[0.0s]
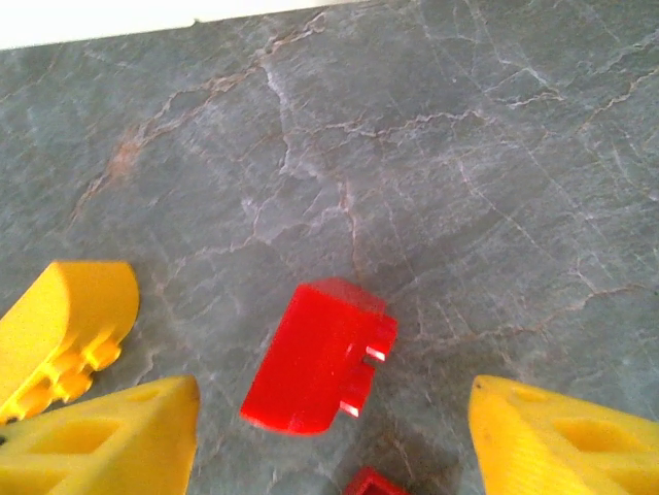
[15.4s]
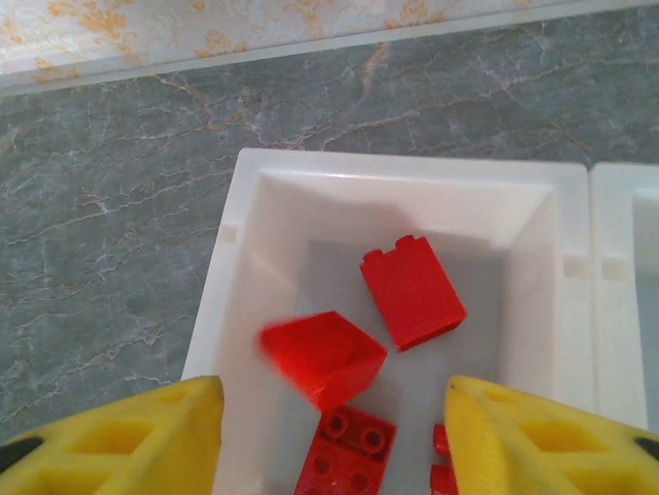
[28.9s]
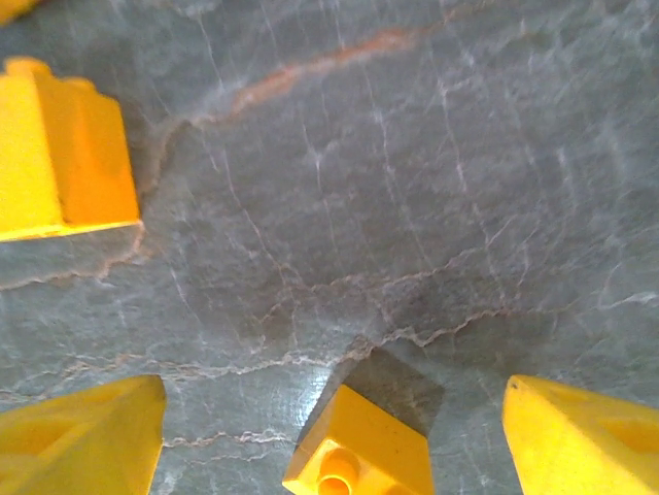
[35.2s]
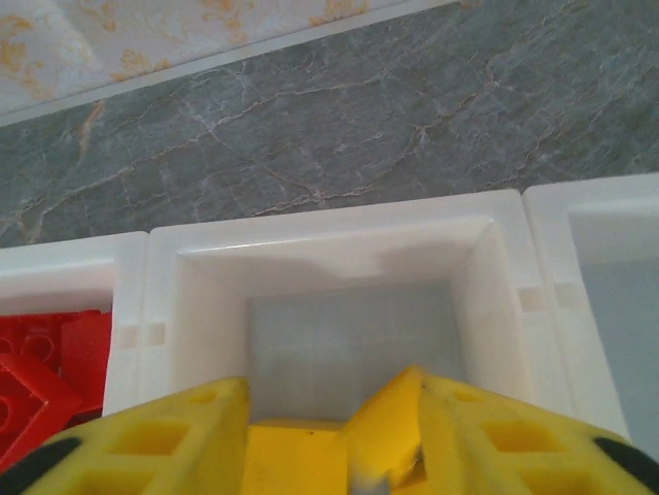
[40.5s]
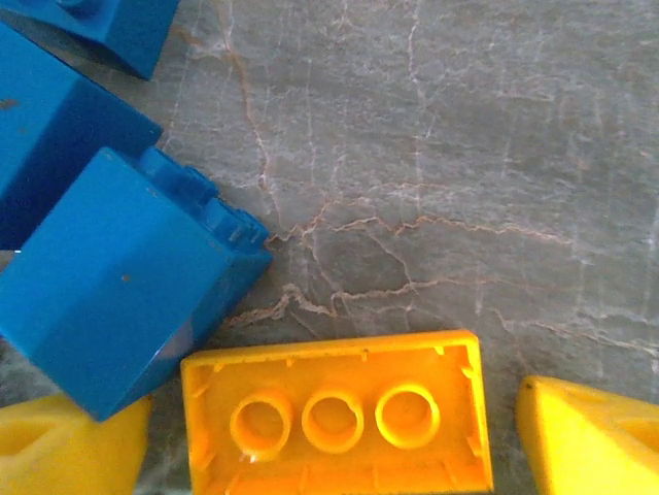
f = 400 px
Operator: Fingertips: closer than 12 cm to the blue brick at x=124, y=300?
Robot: yes
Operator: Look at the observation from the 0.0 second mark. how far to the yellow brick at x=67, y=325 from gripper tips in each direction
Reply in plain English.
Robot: Roughly 7.6 cm to the left, 0.2 cm up and 2.3 cm forward.
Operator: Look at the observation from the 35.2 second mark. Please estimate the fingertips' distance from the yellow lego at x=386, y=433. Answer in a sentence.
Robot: It measures 5.2 cm.
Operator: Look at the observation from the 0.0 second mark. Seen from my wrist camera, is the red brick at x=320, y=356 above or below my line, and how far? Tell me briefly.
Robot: Approximately 1.2 cm up.
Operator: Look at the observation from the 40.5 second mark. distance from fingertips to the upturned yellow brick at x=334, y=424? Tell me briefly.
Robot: My estimate: 0.7 cm.
